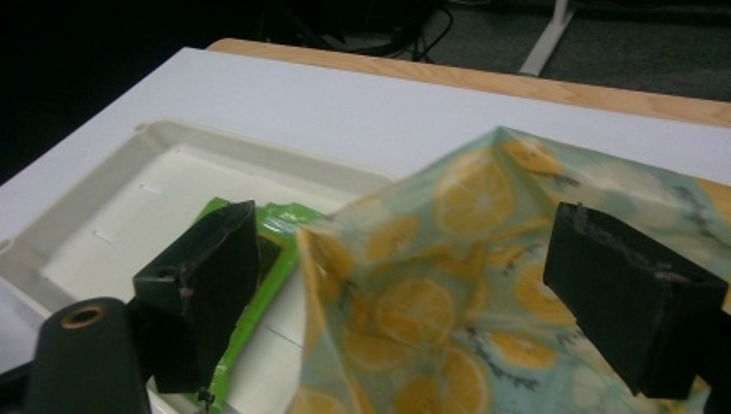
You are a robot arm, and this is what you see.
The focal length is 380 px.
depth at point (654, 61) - 137 cm.
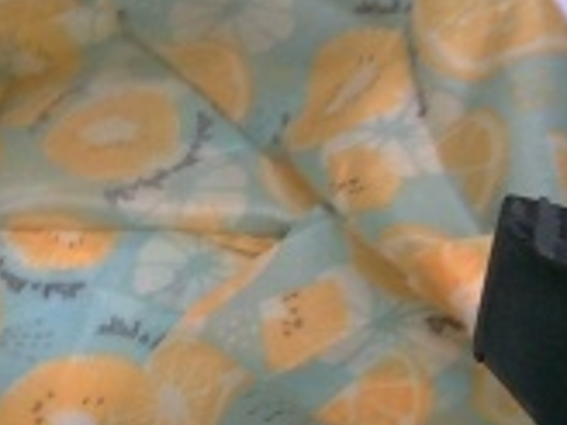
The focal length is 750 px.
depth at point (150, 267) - 23 cm.
